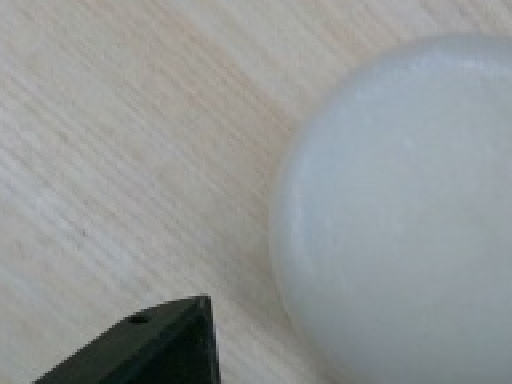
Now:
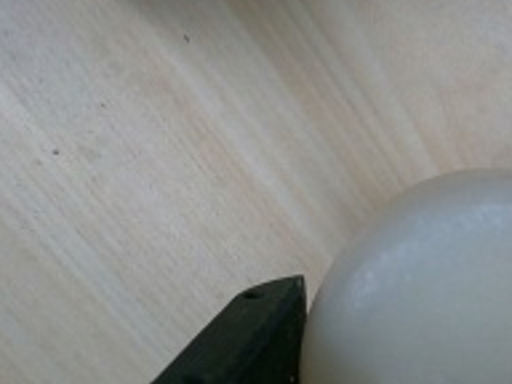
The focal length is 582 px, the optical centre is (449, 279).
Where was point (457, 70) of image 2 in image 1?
out of view
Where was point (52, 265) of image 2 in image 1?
out of view
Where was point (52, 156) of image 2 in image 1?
out of view
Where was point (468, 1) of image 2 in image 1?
out of view
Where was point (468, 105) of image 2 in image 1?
out of view
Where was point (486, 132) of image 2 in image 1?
out of view
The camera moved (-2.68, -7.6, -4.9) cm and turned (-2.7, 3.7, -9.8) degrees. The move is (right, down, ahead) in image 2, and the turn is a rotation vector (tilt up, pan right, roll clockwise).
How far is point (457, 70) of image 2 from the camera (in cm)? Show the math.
Match in image 1: out of view, so can't triangulate
Depth by eye ~ 15.1 cm
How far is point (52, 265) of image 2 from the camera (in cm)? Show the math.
Match in image 1: out of view, so can't triangulate
Depth by eye ~ 14.8 cm
